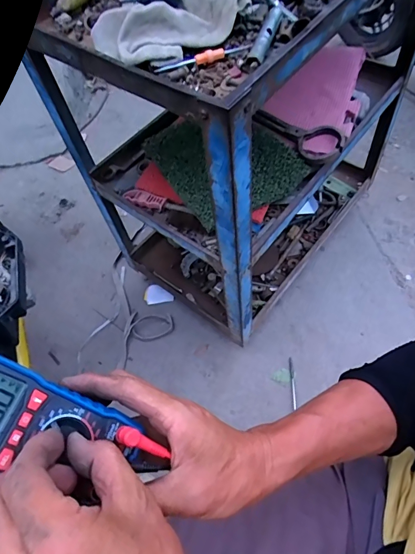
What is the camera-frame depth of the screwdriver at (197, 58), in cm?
45.9
